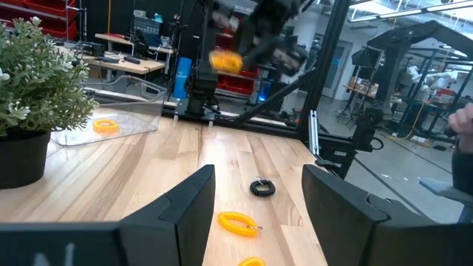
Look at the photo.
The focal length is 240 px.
is a 100 millimeters opening between the fingers too small for the black spring keychain at (261, 182)?
no
As the camera sees it, how much left or right, up or down, and forward or back does the orange spring keychain at (247, 231) need to travel to get to the black spring keychain at (261, 182)?
34 millimeters right, 45 millimeters up and 135 millimeters forward
